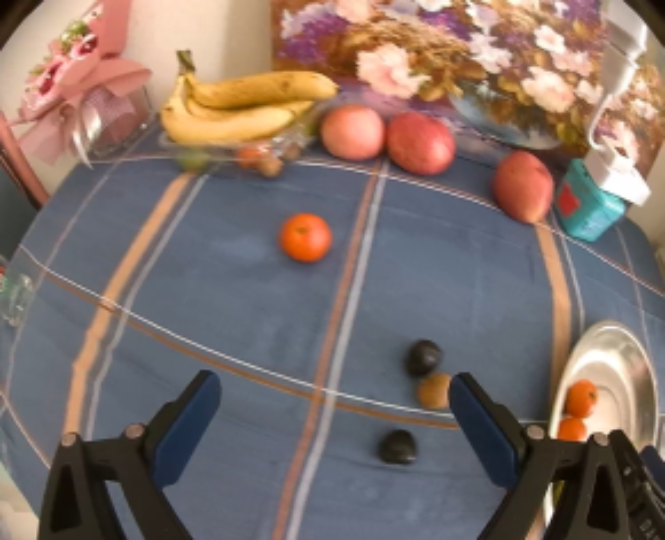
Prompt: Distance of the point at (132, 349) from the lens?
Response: 18.1 cm

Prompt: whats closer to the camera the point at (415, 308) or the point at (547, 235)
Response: The point at (415, 308)

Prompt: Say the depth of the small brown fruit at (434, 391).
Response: 15.5 cm

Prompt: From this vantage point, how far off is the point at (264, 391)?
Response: 17.2 cm

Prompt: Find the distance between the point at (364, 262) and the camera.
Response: 22.3 cm

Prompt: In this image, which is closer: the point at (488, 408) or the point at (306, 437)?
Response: The point at (488, 408)

